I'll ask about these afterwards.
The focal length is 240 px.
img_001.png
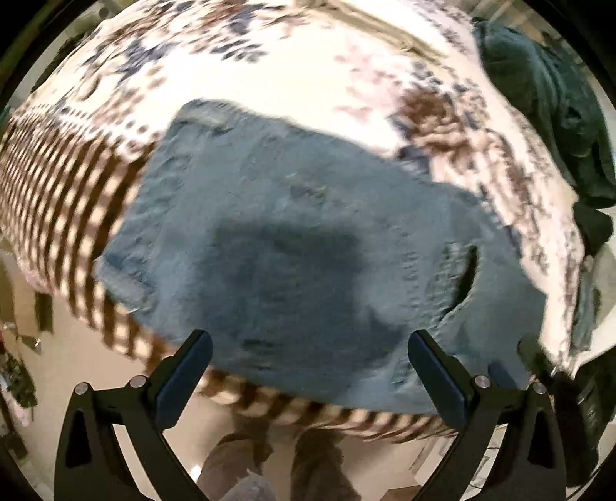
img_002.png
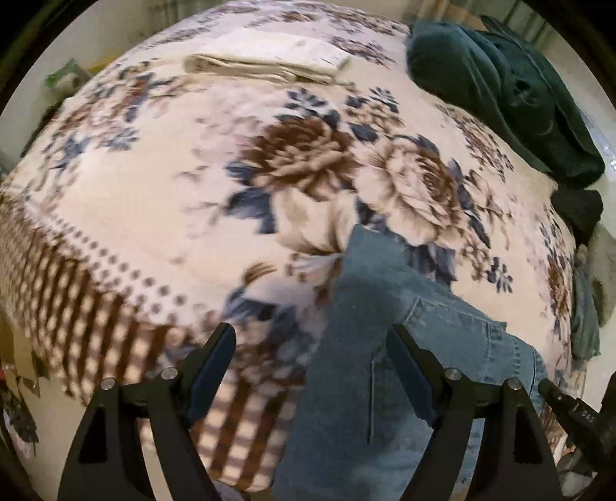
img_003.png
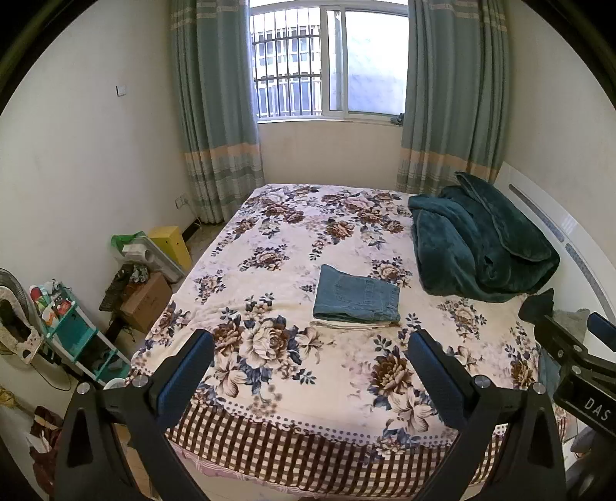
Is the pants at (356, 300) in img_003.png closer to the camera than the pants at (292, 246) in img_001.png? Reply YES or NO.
NO
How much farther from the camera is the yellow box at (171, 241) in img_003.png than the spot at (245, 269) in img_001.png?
1404 millimetres
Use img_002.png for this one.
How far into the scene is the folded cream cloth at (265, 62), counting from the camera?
293 millimetres
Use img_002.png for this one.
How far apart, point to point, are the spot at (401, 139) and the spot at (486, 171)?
212 millimetres
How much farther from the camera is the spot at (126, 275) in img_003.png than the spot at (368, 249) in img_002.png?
1028 millimetres
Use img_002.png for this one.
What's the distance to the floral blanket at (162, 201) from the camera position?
222 millimetres
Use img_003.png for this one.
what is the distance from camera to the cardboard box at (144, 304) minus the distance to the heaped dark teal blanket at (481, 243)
439 millimetres
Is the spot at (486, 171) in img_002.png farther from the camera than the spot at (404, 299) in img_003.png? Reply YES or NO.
NO
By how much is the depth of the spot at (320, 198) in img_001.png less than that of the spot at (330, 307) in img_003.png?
644 millimetres
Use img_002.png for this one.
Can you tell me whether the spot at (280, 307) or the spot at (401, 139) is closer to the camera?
The spot at (280, 307)
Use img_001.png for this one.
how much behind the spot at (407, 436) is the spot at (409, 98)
43 millimetres
